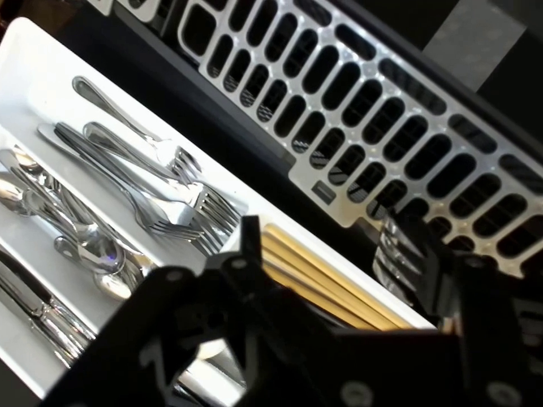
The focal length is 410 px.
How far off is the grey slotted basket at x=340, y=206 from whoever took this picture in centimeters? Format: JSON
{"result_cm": 20.5}
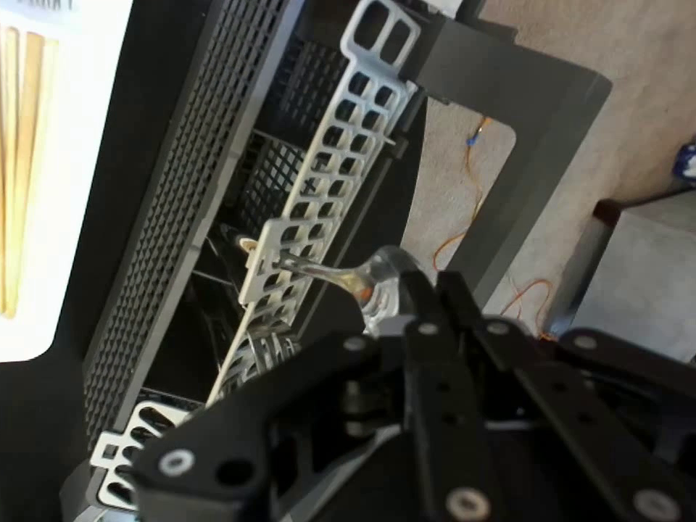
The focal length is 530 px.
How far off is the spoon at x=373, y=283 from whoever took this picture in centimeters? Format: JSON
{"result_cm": 19.0}
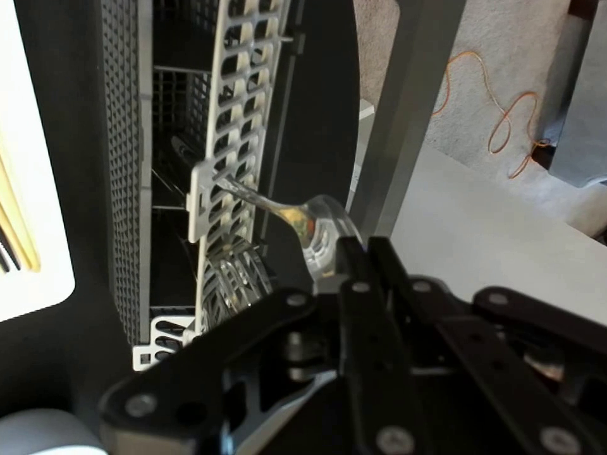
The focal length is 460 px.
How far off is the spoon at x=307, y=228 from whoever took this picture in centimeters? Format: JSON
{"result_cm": 19.9}
